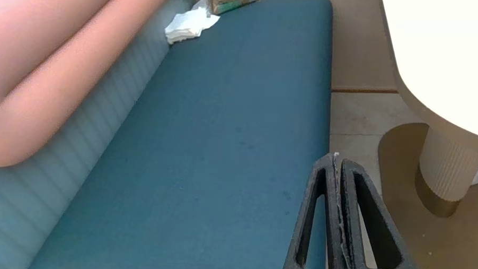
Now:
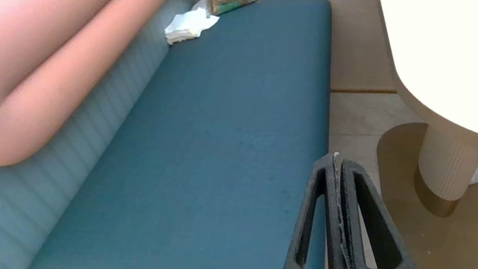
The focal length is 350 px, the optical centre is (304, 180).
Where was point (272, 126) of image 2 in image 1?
[272, 127]
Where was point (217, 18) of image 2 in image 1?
[217, 17]
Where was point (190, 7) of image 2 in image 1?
[190, 7]
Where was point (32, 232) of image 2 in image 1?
[31, 234]
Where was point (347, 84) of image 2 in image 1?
[348, 83]
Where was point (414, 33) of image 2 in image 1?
[416, 34]
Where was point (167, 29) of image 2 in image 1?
[167, 29]
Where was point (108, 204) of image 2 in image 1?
[108, 205]
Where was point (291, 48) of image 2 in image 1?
[292, 48]
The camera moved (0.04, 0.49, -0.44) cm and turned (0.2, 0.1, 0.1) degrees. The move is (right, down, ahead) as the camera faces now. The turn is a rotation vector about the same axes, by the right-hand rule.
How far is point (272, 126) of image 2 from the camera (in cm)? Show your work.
Match in image 1: (272, 127)
Lens distortion: small
Without the rotation = (272, 127) rotated by (-0.2, -0.1, -0.1) degrees = (271, 128)
Shift in y = 128 - 126 = 2 px, too small to triangulate
Depth ≈ 80.8 cm
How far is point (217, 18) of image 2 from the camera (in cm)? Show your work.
Match in image 1: (217, 17)
Lens distortion: small
Without the rotation = (217, 17) rotated by (-0.2, -0.1, -0.1) degrees = (216, 19)
Shift in x = 216 - 217 = -1 px, too small to triangulate
Depth ≈ 123.7 cm
